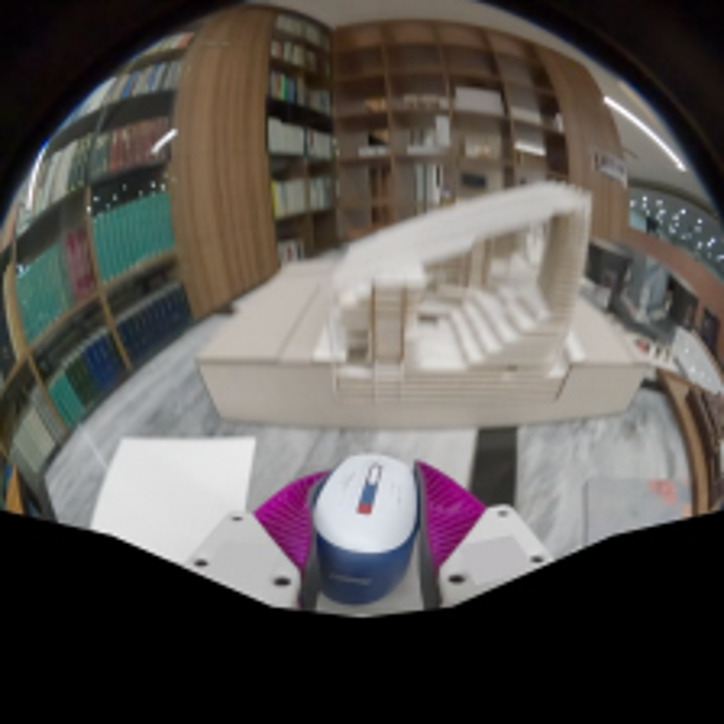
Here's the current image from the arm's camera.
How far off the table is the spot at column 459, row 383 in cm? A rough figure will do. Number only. 6
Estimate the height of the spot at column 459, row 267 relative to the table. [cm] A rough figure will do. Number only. 14
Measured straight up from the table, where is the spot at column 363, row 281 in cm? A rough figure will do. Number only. 15
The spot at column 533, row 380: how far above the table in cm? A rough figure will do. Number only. 7
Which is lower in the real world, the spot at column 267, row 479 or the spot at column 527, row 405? spot at column 267, row 479
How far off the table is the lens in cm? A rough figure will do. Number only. 22
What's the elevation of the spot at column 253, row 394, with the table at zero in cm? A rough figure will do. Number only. 4
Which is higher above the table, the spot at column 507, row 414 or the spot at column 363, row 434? spot at column 507, row 414
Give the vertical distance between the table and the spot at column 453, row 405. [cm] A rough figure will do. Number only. 4
